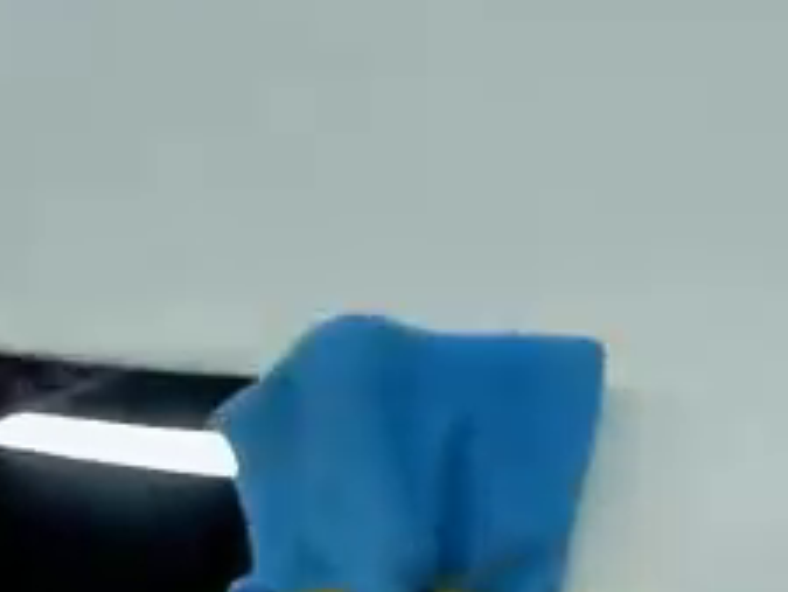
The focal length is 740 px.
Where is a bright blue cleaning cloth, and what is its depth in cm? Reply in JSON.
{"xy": [411, 464], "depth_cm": 11.1}
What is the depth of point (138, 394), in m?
0.170
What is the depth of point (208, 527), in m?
0.150
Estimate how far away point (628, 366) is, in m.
0.139
